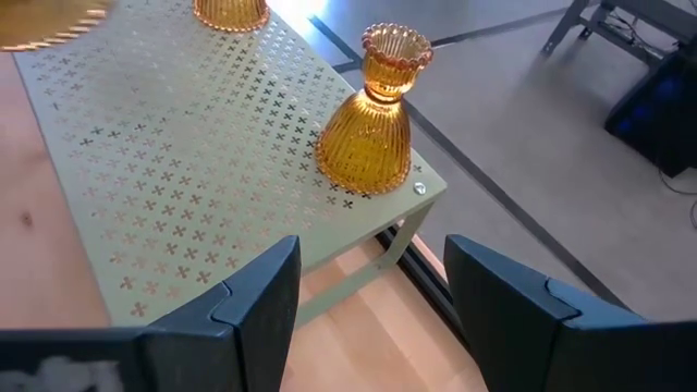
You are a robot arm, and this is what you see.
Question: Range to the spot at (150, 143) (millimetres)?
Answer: 233

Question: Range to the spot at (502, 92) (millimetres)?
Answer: 2159

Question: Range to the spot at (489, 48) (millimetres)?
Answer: 2447

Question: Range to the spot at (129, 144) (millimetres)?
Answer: 229

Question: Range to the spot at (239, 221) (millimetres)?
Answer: 210

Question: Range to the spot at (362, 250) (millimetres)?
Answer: 371

